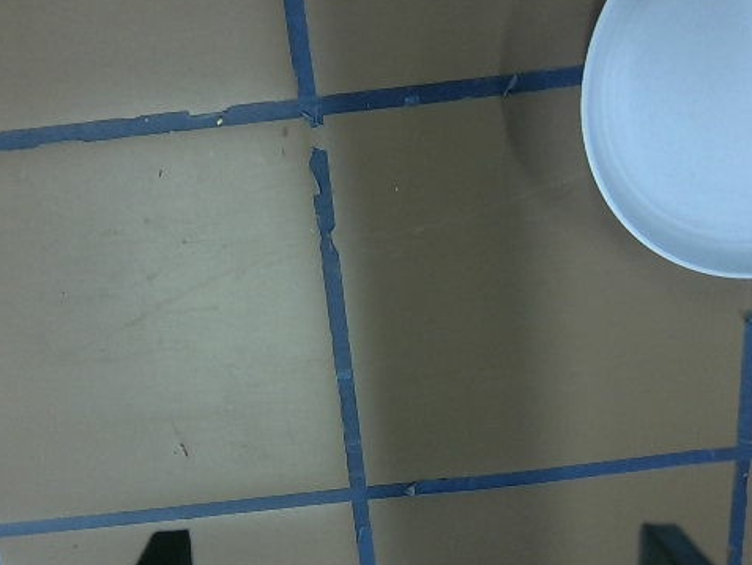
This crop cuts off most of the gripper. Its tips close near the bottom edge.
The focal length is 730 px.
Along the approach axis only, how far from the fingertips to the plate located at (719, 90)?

9.3 inches.

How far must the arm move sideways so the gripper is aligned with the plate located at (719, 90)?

7.1 inches to the right.

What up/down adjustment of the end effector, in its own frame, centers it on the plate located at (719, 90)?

5.3 inches up.

